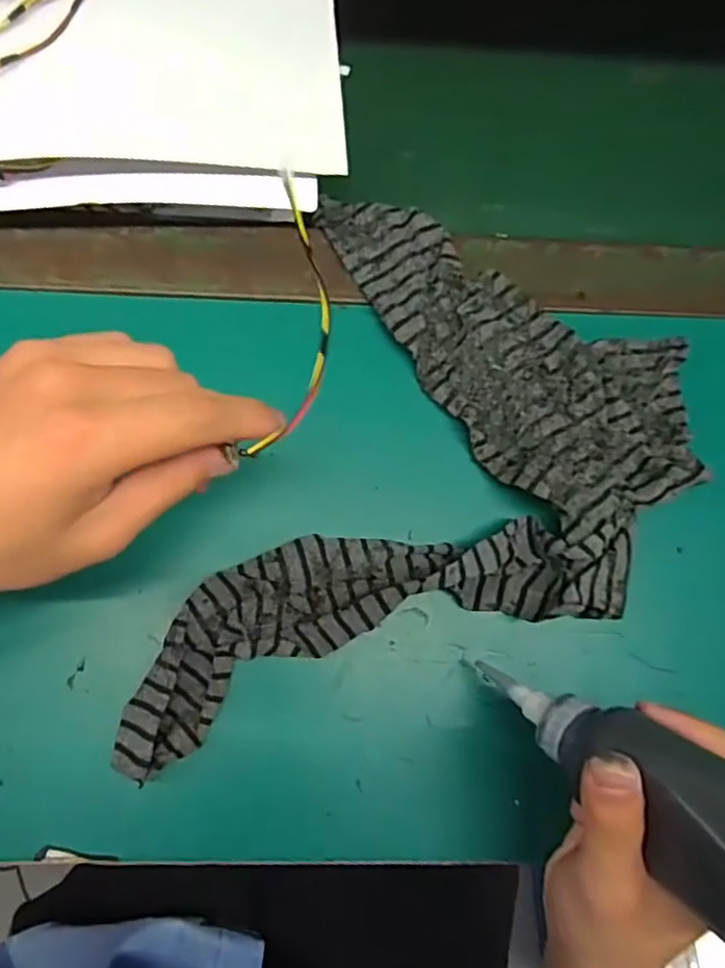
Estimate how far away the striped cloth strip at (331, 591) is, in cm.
35.2
